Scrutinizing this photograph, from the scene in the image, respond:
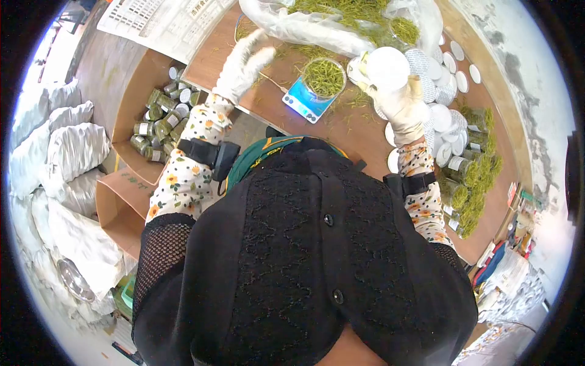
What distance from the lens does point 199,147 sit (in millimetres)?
269

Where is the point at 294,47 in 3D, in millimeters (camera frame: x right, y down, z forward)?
(-1, -354, 414)

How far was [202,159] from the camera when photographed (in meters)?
0.281

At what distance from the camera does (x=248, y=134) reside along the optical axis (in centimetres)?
124.2

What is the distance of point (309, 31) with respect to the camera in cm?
36.1

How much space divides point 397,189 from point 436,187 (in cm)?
8.5

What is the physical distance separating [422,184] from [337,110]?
282 millimetres

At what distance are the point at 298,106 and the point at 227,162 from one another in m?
0.249

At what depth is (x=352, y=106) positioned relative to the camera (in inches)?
18.15

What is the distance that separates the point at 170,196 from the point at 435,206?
46.2 centimetres

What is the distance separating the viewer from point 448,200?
0.435 m

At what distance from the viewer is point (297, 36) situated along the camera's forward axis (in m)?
0.376

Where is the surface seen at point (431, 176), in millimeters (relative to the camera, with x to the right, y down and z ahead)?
(264, -5, 292)

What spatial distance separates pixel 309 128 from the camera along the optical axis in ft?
1.545

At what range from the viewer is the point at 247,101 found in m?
0.447

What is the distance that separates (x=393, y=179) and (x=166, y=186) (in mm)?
396

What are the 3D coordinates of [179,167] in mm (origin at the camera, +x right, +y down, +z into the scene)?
(-180, -18, 253)
